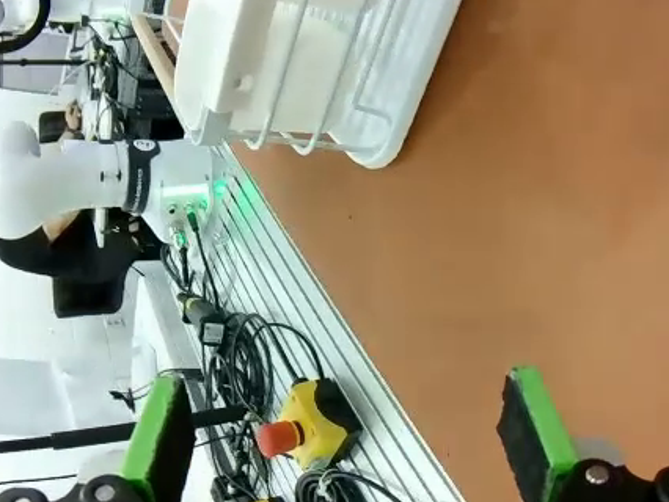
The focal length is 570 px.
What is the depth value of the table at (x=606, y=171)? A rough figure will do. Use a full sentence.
Looking through the camera, the table at (x=606, y=171) is about 10 inches away.
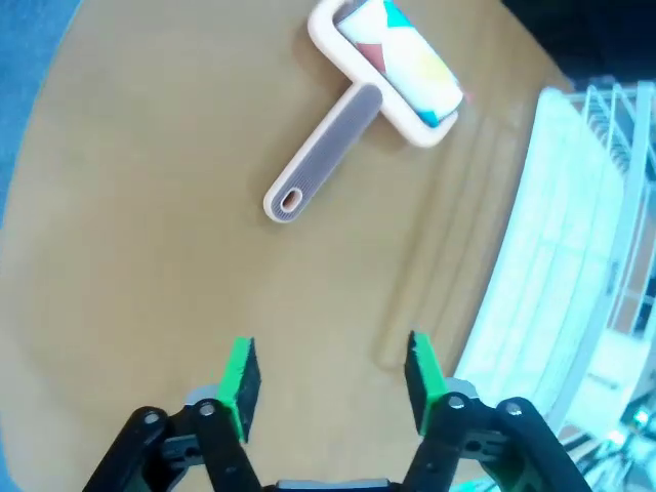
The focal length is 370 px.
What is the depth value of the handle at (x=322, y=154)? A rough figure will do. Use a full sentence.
Looking through the camera, the handle at (x=322, y=154) is about 10 inches away.
